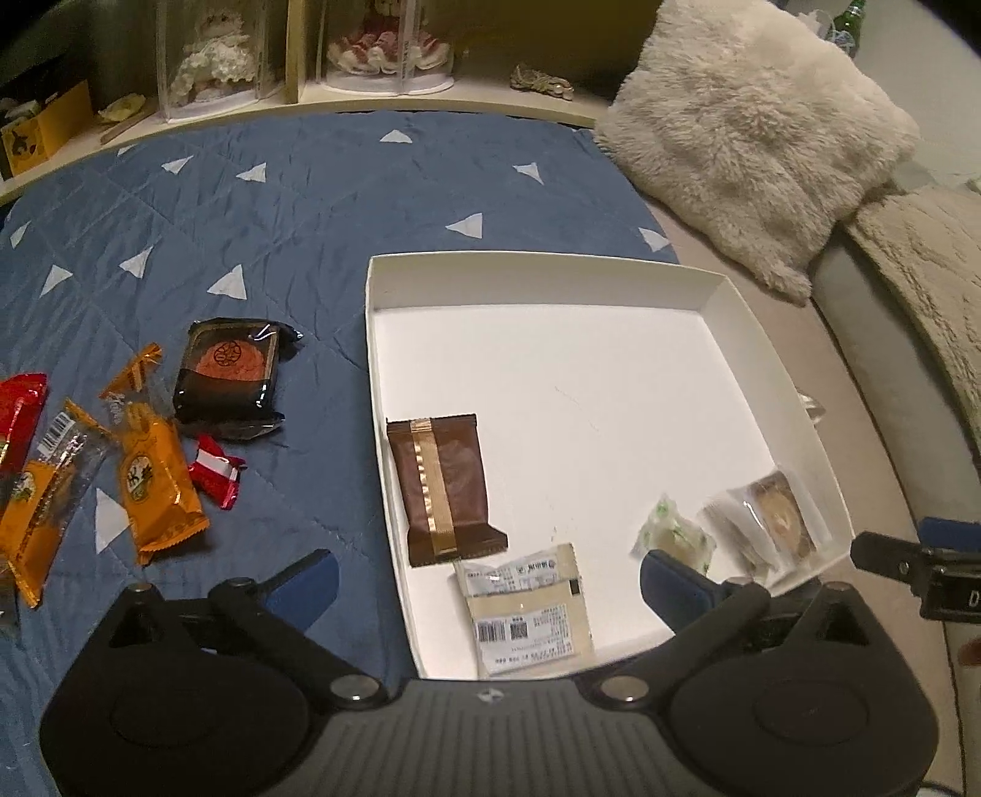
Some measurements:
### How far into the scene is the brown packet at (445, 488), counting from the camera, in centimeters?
About 25.8 cm from the camera.

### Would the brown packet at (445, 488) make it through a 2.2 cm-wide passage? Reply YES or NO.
NO

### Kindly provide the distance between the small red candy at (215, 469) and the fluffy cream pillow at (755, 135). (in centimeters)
60.7 cm or so.

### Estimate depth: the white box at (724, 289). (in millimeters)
Depth: 372 mm.

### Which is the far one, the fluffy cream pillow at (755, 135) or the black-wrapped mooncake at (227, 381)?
I think the fluffy cream pillow.

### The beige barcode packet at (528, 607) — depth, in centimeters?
The camera is 23.7 cm from the beige barcode packet at (528, 607).

